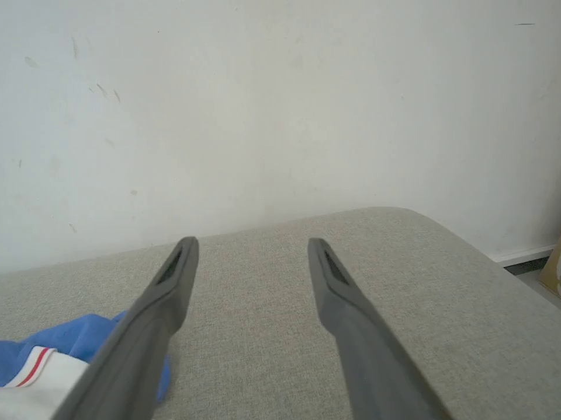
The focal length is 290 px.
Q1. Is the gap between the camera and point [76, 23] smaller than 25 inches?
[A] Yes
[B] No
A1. [A]

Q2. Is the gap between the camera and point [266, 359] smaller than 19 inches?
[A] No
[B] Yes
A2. [B]

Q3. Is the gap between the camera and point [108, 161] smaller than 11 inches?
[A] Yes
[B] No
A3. [B]

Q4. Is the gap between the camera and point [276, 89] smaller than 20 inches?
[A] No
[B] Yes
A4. [B]

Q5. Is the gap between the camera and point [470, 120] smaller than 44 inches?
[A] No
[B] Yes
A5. [B]

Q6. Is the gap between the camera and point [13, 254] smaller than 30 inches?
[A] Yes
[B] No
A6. [A]

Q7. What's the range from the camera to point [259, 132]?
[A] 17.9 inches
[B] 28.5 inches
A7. [A]

